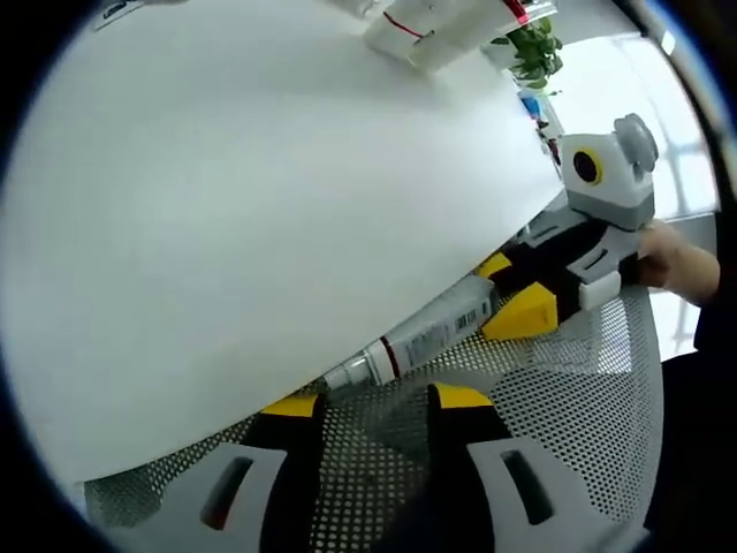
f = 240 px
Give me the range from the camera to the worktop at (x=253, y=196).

About 8.3 centimeters.

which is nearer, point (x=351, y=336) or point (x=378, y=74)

Looks like point (x=351, y=336).

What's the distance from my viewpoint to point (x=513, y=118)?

The camera is 42.9 centimeters from point (x=513, y=118).

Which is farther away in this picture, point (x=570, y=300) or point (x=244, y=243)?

Point (x=570, y=300), I'd say.

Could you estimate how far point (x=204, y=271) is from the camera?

7.0 centimeters from the camera.

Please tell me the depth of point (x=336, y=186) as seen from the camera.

10.7 centimeters or so.

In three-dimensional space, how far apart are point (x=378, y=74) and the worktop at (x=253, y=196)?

It comes to 14.1 centimeters.

